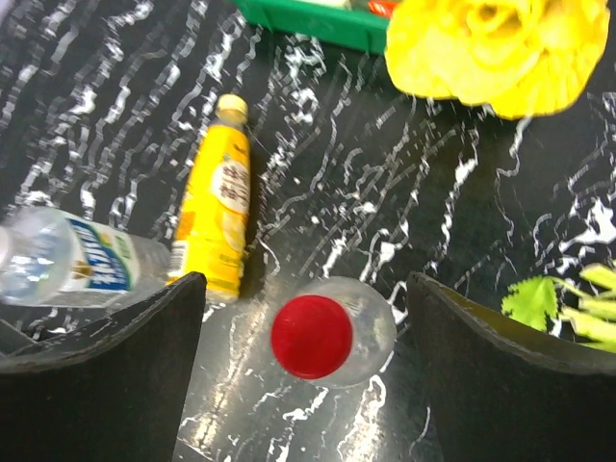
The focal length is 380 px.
Suppose a detector swapped the horizontal pixel positions of the red cap at (311, 339) and the bottle at (61, 259), with x growing rightward. Would the x-value it gives the bottle at (61, 259) be too small or too large?
too large
Suppose a calibration error shifted a marker from the red cap at (311, 339) to the bottle at (61, 259). In which direction is the shift, right or left?
left
